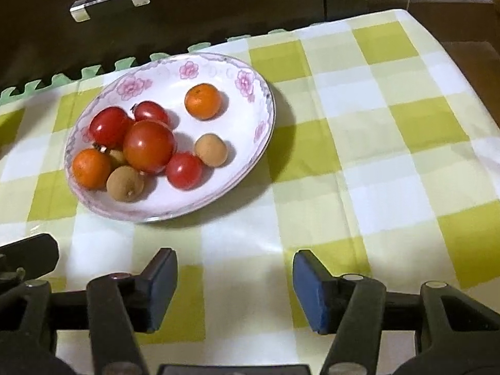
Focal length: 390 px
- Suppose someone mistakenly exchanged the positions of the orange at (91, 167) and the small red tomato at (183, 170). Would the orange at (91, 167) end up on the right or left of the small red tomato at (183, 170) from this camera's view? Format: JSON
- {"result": "right"}
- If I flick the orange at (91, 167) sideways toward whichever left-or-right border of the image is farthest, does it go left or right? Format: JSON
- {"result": "right"}
